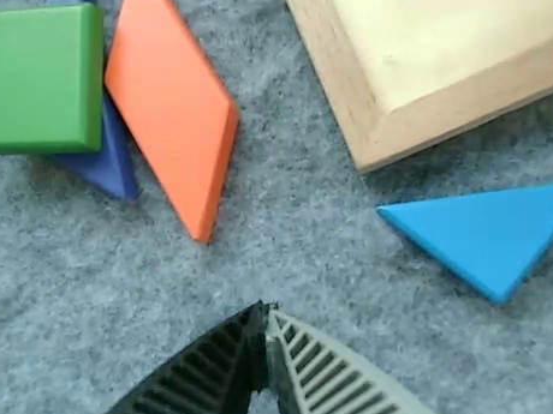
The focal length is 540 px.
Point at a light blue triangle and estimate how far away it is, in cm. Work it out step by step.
Location: (494, 233)
Edges: (486, 192), (501, 301)
Apparent size = sqrt((501 - 486)^2 + (301 - 192)^2) = 110 px
Physical size: about 2.3 cm
Distance = focal length * physical size / apparent size = 540 * 2.3 / 110 = 11.3 cm
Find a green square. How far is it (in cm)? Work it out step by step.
Location: (30, 78)
Edges: (29, 9), (29, 154)
Apparent size = 154 - 9 = 145 px
Physical size: about 3.4 cm
Distance = focal length * physical size / apparent size = 540 * 3.4 / 145 = 12.7 cm
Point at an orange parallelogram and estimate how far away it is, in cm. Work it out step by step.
Location: (171, 96)
Edges: (125, 125), (216, 72)
Apparent size = sqrt((216 - 125)^2 + (125 - 72)^2) = 105 px
Physical size: about 2.5 cm
Distance = focal length * physical size / apparent size = 540 * 2.5 / 105 = 12.9 cm
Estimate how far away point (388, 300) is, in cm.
12.4
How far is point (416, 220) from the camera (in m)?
0.116
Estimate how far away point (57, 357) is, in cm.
14.0
